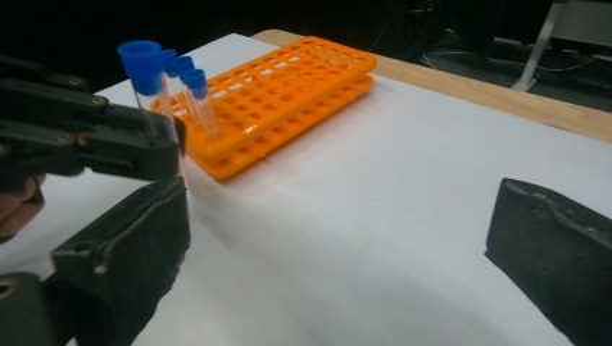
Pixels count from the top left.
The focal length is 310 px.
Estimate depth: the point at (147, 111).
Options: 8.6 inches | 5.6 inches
5.6 inches

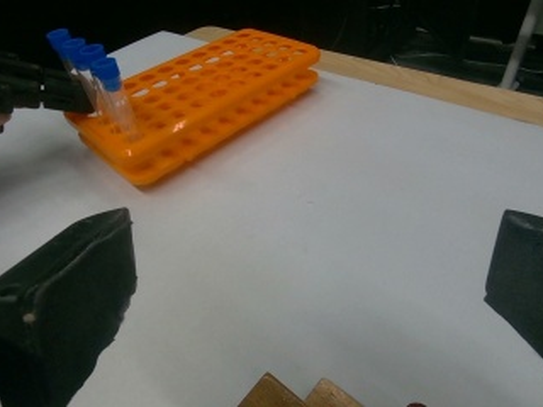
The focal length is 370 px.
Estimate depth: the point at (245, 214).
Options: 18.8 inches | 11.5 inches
11.5 inches

